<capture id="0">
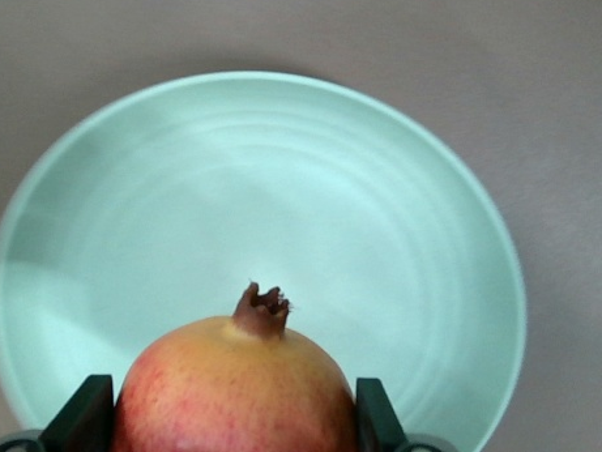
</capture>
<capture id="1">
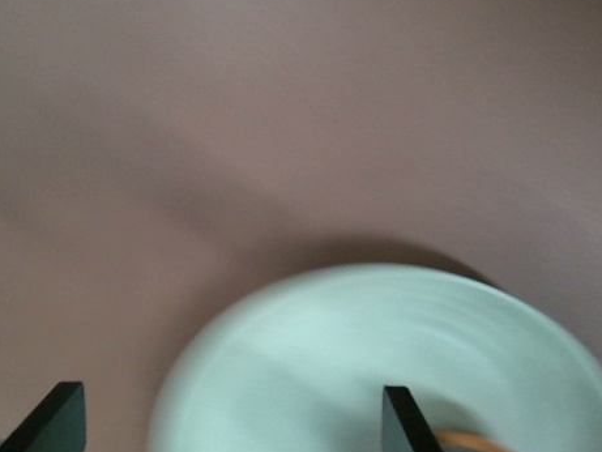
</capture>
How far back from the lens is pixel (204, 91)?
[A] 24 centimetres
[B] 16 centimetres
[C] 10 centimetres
A
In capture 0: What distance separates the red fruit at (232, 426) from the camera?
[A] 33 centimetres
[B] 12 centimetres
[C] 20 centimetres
B
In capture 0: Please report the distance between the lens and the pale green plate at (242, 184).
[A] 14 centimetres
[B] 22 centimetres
B
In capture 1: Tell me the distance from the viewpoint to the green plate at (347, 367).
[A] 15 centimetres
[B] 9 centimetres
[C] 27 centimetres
C
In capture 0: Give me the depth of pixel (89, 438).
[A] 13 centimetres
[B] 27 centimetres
A
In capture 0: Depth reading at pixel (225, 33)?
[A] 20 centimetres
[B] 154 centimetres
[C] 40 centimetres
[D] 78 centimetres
A
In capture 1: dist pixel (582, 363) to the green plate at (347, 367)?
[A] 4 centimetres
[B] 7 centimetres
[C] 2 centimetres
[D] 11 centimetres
D
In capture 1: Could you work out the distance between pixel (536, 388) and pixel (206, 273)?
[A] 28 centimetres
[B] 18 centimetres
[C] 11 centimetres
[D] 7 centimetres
B
